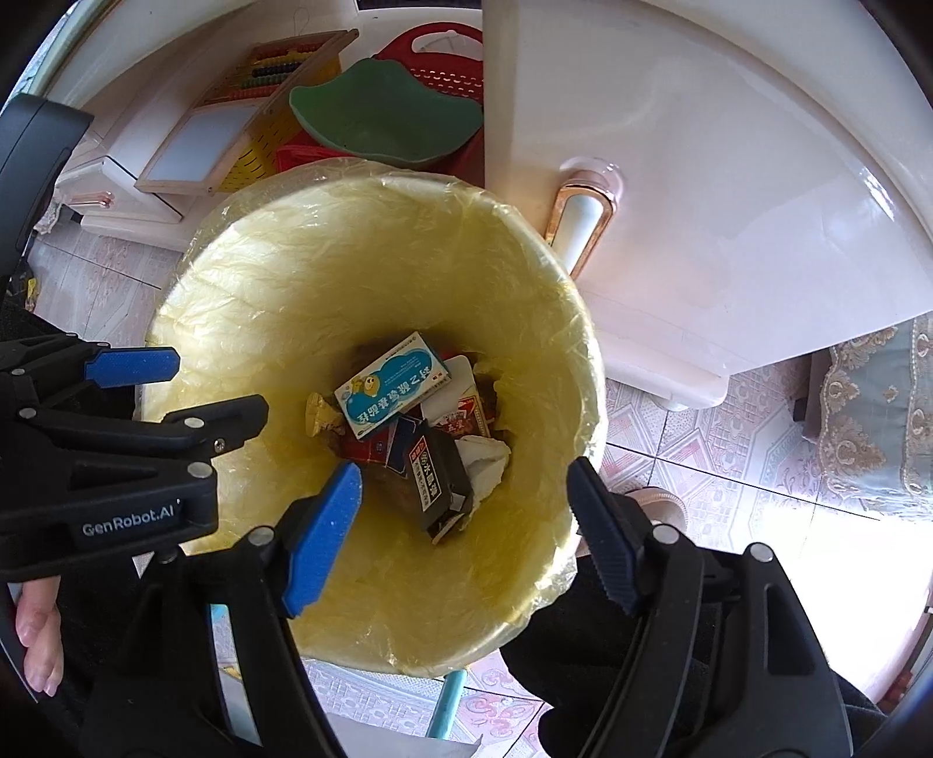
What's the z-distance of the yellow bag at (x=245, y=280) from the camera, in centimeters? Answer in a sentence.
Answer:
Measured from the camera, the yellow bag at (x=245, y=280) is 19.4 centimeters away.
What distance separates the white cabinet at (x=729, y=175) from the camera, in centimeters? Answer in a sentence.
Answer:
The camera sees the white cabinet at (x=729, y=175) at a depth of 9.9 centimeters.
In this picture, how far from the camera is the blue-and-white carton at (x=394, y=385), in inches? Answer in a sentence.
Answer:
The estimated depth of the blue-and-white carton at (x=394, y=385) from the camera is 13.5 inches.
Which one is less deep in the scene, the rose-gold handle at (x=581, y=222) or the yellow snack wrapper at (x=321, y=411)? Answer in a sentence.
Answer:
Between the yellow snack wrapper at (x=321, y=411) and the rose-gold handle at (x=581, y=222), the nearer to the camera turns out to be the rose-gold handle.
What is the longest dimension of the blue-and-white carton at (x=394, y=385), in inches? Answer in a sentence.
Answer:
The object referred to as the blue-and-white carton at (x=394, y=385) is roughly 4.3 inches long.
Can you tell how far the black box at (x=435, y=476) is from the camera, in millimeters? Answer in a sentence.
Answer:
From where the picture was taken, the black box at (x=435, y=476) is about 291 millimeters away.
